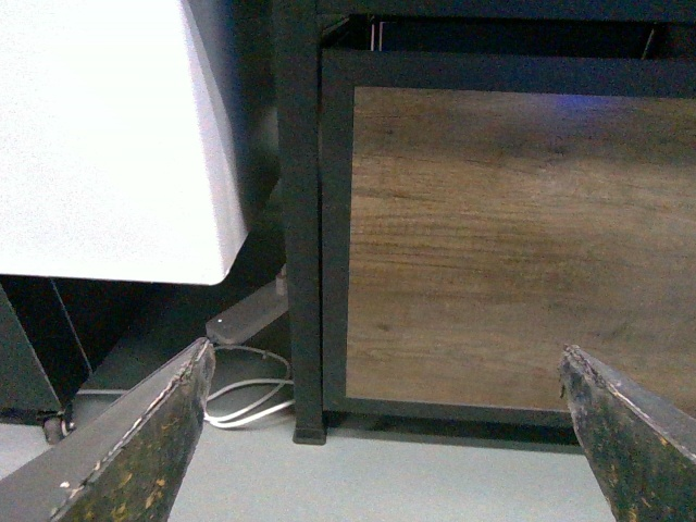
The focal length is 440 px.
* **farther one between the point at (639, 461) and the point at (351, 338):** the point at (351, 338)
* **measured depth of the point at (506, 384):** 55cm
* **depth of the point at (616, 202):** 40cm
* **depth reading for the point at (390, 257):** 45cm
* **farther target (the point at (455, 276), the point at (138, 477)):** the point at (455, 276)
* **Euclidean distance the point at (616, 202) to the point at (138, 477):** 44cm
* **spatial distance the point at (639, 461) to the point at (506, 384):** 51cm
